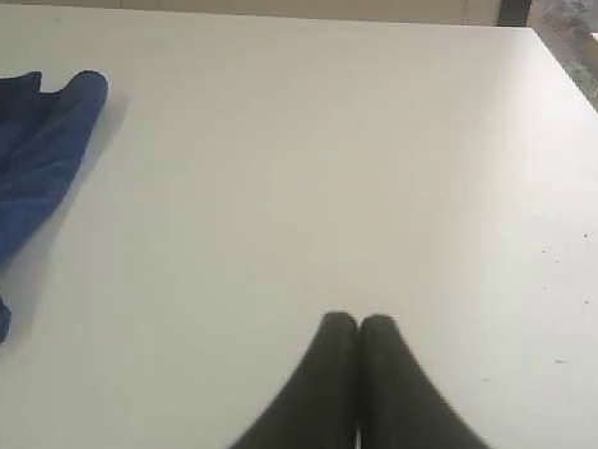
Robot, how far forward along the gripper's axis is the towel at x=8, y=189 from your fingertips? 26.8 centimetres
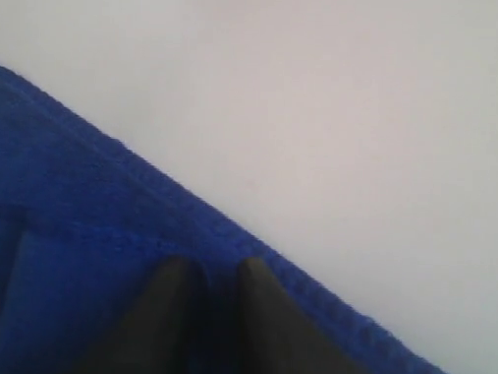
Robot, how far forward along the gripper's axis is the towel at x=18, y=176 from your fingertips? 5.3 centimetres
